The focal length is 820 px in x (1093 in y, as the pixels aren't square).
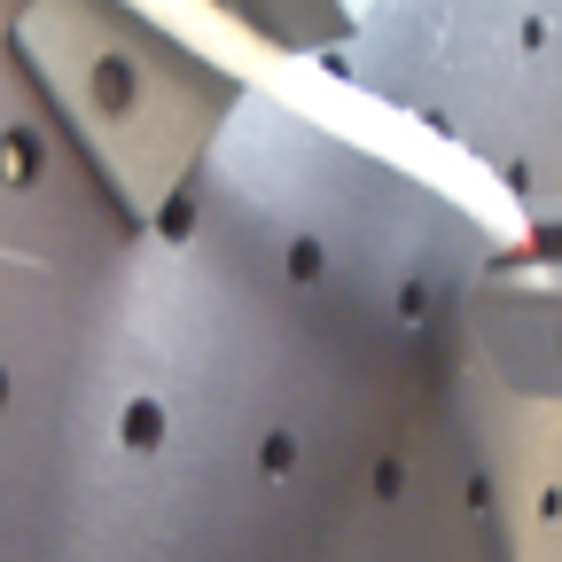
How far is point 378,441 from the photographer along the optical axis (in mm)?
143

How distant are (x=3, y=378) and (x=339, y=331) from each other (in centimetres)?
5.6

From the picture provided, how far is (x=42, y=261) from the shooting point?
109 mm

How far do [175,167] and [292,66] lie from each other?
0.020m

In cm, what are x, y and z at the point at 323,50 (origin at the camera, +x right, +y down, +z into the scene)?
(0.7, -2.9, 13.5)

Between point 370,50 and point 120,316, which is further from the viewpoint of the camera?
point 370,50

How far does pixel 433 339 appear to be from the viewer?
5.87 inches

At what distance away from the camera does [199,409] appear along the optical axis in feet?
0.404

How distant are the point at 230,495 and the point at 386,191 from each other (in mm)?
48

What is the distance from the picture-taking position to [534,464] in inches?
6.57

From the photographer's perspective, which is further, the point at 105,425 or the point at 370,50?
the point at 370,50

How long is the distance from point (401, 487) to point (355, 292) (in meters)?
0.029

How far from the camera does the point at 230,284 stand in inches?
4.94

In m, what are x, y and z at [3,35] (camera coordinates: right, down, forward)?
(-0.038, -0.025, 0.105)

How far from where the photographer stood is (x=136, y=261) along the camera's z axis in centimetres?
11.7

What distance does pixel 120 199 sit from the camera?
0.113 metres

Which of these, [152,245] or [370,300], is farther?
[370,300]

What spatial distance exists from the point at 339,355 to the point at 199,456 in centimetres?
2.9

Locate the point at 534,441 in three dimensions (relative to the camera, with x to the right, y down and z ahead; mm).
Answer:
(53, 25, 167)

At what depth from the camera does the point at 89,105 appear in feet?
0.358

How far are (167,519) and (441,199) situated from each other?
0.067 metres
